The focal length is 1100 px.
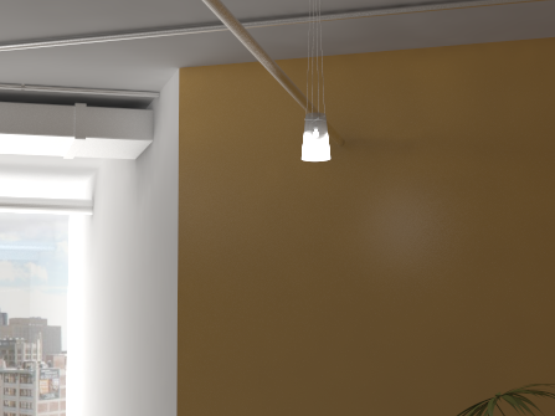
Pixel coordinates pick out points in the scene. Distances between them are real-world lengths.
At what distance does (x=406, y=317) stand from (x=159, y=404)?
241cm

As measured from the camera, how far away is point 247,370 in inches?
345

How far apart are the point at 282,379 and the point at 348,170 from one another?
1.72 m

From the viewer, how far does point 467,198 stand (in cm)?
857

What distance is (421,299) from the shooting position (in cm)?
854

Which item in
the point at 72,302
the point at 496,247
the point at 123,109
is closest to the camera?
the point at 496,247

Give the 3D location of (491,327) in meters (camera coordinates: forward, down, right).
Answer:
(8.40, 0.89, 1.58)

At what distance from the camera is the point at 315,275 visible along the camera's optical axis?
28.7 feet

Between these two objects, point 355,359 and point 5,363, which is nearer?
point 355,359

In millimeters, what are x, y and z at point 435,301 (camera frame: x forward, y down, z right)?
(8514, 709, 1186)

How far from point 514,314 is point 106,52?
3736mm

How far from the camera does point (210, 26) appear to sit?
26.3 ft

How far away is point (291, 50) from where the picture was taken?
8.79 meters

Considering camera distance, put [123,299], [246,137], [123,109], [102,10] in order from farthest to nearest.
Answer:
[123,299], [123,109], [246,137], [102,10]

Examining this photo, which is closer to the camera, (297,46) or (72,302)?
(297,46)

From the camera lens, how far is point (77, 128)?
10.1 metres

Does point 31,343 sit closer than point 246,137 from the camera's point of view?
No

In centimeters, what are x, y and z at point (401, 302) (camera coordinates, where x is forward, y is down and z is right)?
(857, 72, 94)

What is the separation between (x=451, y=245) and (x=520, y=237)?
50 cm

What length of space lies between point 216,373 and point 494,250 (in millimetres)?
2358

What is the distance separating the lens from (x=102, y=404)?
12886 mm

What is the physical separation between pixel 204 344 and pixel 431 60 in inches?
113

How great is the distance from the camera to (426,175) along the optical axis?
8656mm
